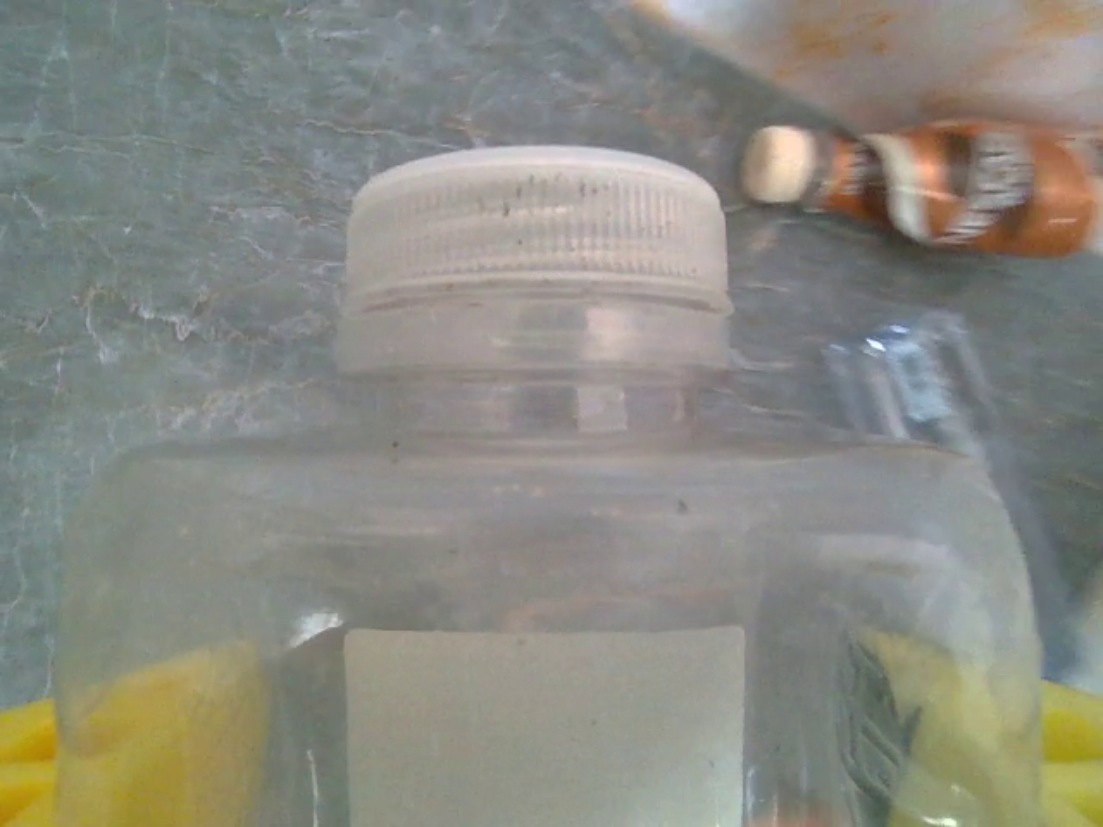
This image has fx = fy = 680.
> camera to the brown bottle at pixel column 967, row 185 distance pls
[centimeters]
29.2 centimeters.
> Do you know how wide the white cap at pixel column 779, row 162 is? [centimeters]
3.2 centimeters.
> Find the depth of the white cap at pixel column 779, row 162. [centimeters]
29.3 centimeters.
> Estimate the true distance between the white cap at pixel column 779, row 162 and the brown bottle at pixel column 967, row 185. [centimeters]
8.2 centimeters.
